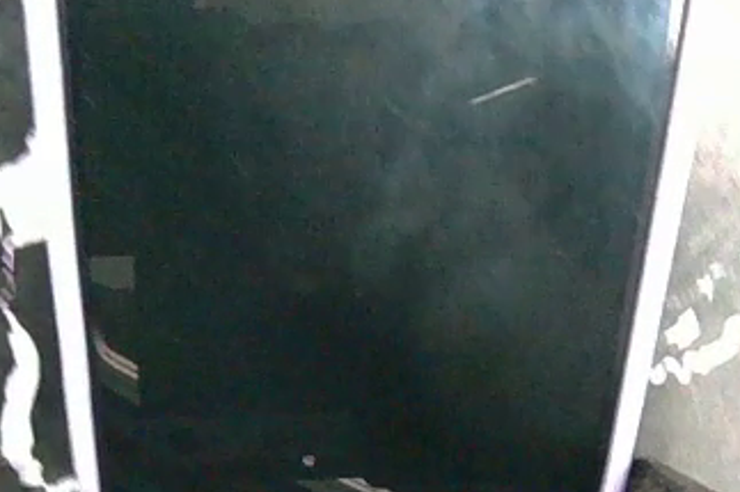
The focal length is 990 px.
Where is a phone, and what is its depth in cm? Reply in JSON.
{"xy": [358, 8], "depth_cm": 11.2}
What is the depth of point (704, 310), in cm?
13.8
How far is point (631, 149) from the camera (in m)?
0.121
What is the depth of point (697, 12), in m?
0.115
